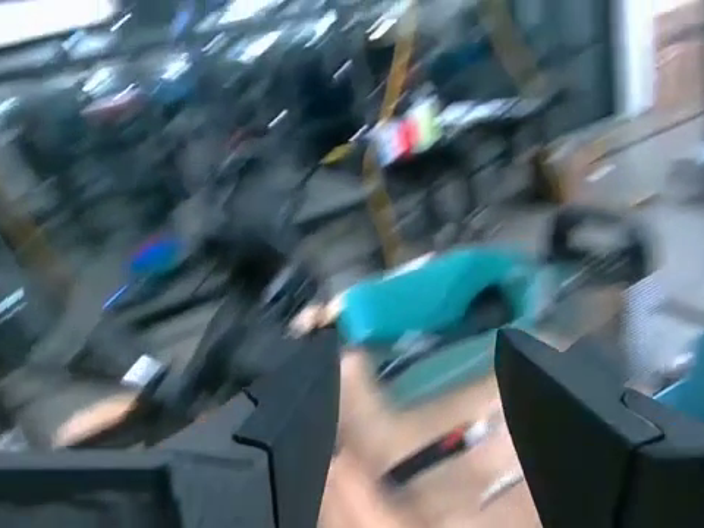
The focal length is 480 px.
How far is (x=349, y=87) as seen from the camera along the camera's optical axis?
336.9 centimetres

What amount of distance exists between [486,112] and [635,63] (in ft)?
5.780

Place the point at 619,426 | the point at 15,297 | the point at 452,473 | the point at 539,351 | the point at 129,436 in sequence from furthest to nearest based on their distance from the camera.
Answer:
the point at 15,297 → the point at 129,436 → the point at 452,473 → the point at 539,351 → the point at 619,426

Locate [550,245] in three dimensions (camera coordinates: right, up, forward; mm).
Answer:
(238, 22, 553)

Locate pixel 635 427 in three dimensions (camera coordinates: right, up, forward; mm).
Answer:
(37, -21, 60)

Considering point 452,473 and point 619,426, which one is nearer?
point 619,426

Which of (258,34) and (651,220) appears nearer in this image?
(651,220)

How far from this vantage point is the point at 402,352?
61.4 centimetres

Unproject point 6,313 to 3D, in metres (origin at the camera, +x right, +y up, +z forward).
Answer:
(-2.349, -0.335, 3.356)

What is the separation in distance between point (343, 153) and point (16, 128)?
2.132 m

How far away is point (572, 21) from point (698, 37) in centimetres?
91.7

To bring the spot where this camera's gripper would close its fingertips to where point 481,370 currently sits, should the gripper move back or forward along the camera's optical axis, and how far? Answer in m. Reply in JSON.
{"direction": "forward", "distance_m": 0.495}

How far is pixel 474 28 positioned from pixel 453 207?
1.279m

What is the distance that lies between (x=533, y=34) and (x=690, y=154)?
153.4 centimetres

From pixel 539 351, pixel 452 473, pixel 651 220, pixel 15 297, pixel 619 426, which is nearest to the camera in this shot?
pixel 619 426

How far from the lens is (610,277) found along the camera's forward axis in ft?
1.562

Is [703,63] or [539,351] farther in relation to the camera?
[703,63]

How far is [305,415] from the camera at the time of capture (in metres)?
0.073

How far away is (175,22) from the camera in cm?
335.0

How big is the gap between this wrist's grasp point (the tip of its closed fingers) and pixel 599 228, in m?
0.455

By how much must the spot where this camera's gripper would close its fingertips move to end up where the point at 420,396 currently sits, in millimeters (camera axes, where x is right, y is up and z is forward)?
(70, -150, 491)

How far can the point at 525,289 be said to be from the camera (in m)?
0.703

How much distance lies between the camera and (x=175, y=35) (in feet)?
11.020

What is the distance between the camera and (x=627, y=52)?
12.563ft

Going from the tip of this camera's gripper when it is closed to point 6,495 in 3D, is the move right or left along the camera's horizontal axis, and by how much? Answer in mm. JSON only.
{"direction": "left", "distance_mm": 43}

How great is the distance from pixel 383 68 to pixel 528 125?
115.5 cm

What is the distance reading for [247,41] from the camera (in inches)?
135.36
